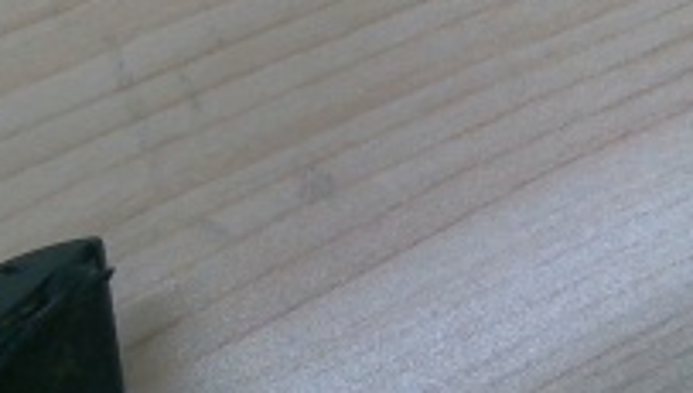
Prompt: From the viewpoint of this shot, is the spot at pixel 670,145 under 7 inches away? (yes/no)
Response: yes

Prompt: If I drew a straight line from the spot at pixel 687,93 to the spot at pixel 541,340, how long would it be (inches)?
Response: 1.9

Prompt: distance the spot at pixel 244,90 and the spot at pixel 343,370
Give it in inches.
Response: 1.9

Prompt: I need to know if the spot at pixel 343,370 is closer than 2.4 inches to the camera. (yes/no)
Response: no

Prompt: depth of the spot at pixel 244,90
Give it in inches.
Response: 4.7

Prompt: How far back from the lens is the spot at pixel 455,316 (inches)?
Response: 4.0

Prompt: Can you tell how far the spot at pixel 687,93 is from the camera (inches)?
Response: 4.5

